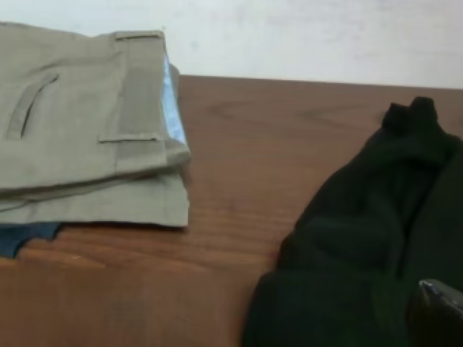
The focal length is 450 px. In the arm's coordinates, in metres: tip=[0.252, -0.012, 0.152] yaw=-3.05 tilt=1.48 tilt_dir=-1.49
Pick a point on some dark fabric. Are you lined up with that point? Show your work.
Dark fabric: at (444, 209)
Where the gripper would land if lowered straight down: below the image
Error right in the image: about 0.209 m
Error up in the image: about 0.214 m
Image right, in the arm's axes = (cos(yaw), sin(yaw)) = (cos(-3.05), sin(-3.05)) = (-0.996, -0.091)
Image up, in the arm's axes = (-sin(yaw), cos(yaw)) = (0.091, -0.996)
Move = error right * image right + error up * image up = 0.209 * (-0.996, -0.091) + 0.214 * (0.091, -0.996) = (-0.189, -0.232) m
Goal = tip + move = (0.252, -0.012) + (-0.189, -0.232) = (0.063, -0.244) m
Length of the move = sqrt((-0.189)^2 + (-0.232)^2) = 0.299 m
Lined up (within 0.02 m)? 0.299 >= 0.02, so no
